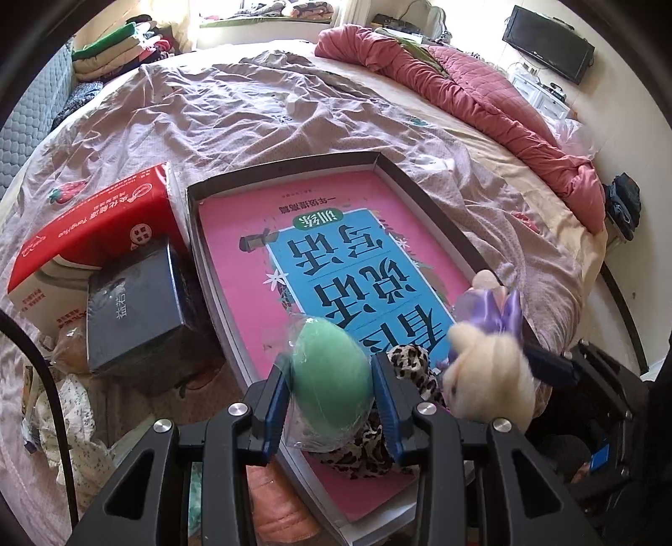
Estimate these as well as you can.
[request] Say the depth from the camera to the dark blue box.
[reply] It's roughly 115 millimeters from the lens.
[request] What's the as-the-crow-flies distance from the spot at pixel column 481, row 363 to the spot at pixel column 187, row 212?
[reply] Approximately 218 millimeters.
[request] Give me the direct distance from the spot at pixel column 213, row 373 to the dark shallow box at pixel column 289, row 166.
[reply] The distance is about 207 millimeters.
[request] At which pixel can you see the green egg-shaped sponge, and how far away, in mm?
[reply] column 330, row 378, 100 millimeters
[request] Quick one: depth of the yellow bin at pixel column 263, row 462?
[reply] I can't answer that: there isn't a yellow bin in the photo.
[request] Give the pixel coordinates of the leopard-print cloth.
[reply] column 414, row 367
